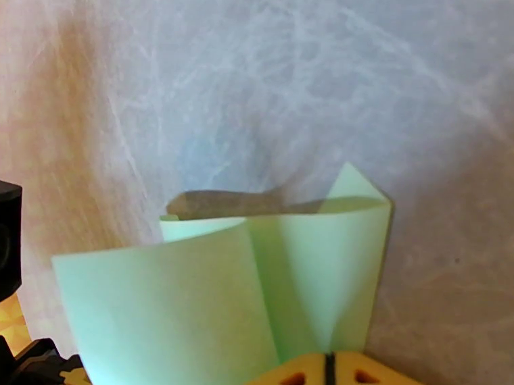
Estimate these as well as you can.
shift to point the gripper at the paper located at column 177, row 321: Left by 1.3 in, then up by 0.4 in
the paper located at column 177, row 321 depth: 3.4 in
